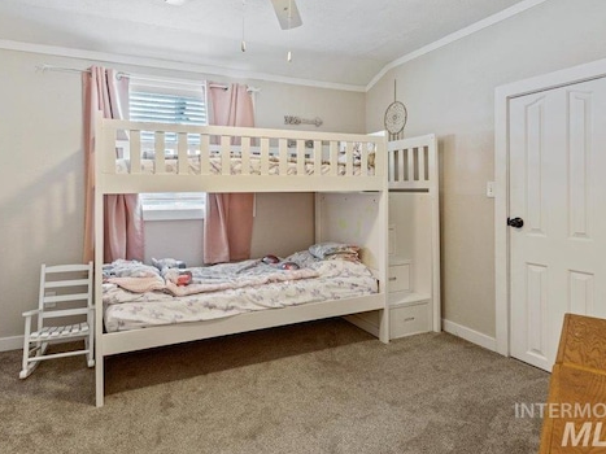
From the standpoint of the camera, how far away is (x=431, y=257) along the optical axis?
3.30 m

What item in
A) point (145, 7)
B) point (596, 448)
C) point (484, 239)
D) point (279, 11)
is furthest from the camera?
point (484, 239)

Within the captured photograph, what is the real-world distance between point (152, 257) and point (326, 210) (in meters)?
1.73

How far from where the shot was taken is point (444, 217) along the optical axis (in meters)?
3.35

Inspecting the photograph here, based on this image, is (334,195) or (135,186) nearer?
(135,186)

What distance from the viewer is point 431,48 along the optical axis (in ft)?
10.9

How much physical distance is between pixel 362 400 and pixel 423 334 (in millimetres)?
1242

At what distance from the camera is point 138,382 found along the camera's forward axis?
2355 millimetres

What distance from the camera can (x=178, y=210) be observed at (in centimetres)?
330

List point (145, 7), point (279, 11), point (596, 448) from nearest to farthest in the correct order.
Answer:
point (596, 448) → point (279, 11) → point (145, 7)

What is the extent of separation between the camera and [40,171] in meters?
2.78

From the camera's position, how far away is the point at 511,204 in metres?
2.81

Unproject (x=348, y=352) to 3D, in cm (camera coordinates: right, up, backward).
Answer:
(33, -94, -288)

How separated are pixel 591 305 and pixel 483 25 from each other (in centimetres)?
210

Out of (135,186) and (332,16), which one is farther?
(332,16)

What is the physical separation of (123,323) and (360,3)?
2631 millimetres

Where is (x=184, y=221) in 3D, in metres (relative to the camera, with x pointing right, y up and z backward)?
(-1.10, 0.06, -3.36)

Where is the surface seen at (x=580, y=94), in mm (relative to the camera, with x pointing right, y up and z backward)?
(1691, 821, -2400)

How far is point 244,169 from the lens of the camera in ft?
7.91

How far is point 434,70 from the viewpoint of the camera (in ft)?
11.0

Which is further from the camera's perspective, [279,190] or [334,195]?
[334,195]

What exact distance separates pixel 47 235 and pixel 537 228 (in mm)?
3652

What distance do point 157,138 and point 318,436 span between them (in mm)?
1845
